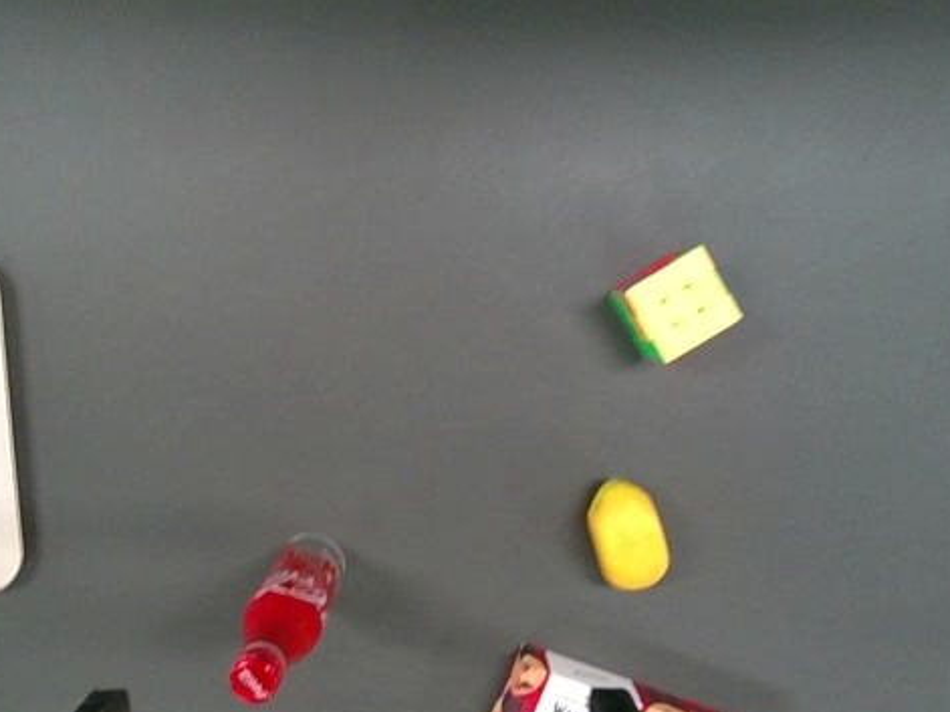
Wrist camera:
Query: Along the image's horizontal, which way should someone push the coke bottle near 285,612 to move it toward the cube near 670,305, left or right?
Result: Right
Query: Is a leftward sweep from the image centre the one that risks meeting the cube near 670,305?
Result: No
